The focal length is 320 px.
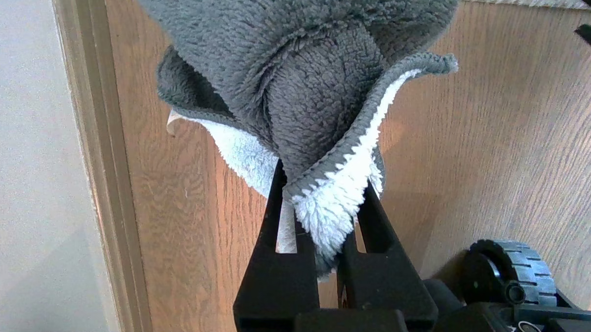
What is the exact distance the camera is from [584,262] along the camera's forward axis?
564 millimetres

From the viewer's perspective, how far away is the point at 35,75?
317 mm

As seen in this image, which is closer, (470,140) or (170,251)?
(470,140)

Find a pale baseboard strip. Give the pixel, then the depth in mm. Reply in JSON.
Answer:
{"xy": [99, 163], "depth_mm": 423}

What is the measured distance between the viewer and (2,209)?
29.5 cm

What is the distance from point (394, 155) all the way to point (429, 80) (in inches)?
4.57

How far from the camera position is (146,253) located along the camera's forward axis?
55.4 centimetres

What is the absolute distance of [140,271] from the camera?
554mm

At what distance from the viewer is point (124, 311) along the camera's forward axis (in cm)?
52.2

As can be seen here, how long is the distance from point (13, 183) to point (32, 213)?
43 millimetres

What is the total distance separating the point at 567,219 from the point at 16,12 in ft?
2.56

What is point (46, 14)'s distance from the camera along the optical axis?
0.33 m

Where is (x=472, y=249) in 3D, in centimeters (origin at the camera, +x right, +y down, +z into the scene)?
(29.5, 14.0, 53.4)

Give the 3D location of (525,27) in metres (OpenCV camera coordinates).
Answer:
(0.297, -0.179, 0.419)

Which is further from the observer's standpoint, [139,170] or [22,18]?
[139,170]

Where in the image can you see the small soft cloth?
(309, 90)

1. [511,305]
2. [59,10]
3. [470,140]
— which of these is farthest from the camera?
[470,140]

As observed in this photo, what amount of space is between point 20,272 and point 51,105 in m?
0.18

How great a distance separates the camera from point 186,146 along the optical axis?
1.569 ft

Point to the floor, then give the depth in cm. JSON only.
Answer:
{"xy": [490, 138], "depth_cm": 47.8}
